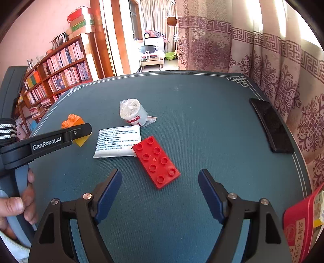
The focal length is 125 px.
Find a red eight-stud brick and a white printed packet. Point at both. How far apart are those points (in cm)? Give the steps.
Red eight-stud brick: pixel (157, 165), depth ~ 14.6 cm
White printed packet: pixel (117, 143), depth ~ 17.9 cm
Difference across the image ~ 6.4 cm
Depth difference = 17.9 - 14.6 = 3.3 cm
Straight-line distance = sqrt(difference across the image**2 + depth difference**2) = sqrt(6.4**2 + 3.3**2) = 7.2 cm
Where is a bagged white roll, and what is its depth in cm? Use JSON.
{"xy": [132, 113], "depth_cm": 18.9}
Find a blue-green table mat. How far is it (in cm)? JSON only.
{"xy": [202, 121], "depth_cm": 21.9}
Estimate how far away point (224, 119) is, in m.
0.218
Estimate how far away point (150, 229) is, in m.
0.115
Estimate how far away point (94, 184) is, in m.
0.156
